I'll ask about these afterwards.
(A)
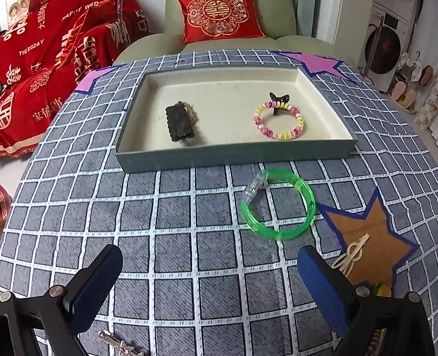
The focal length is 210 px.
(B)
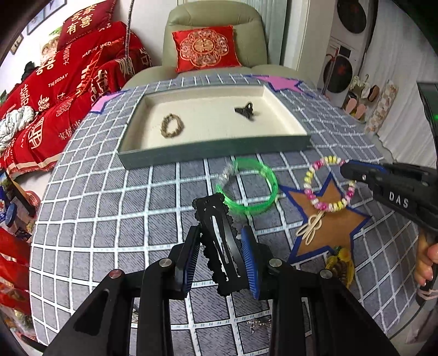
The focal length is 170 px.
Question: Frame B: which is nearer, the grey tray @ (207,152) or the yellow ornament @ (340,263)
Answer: the yellow ornament

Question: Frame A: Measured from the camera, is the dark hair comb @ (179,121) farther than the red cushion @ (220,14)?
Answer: no

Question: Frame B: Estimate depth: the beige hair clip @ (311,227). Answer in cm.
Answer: 18.0 centimetres

